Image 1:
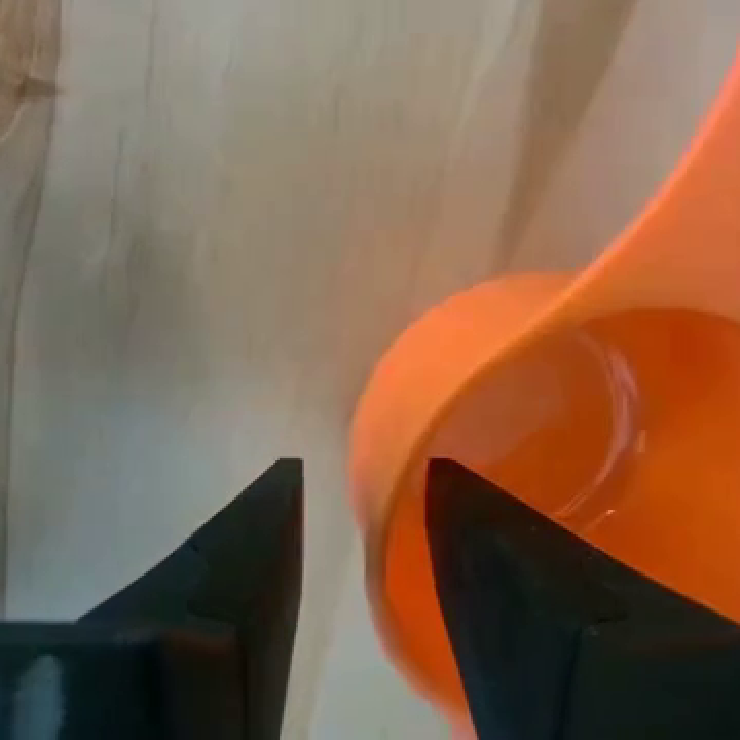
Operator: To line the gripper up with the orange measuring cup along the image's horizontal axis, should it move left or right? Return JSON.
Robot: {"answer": "right"}
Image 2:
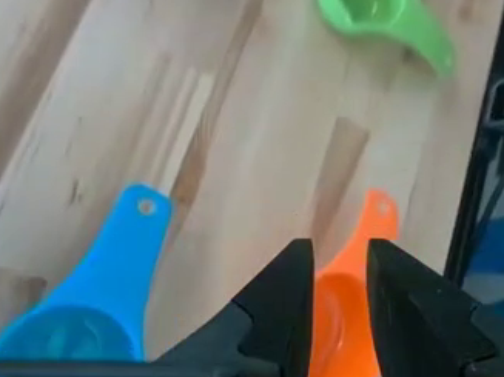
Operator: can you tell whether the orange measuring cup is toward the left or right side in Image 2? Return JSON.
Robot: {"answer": "right"}
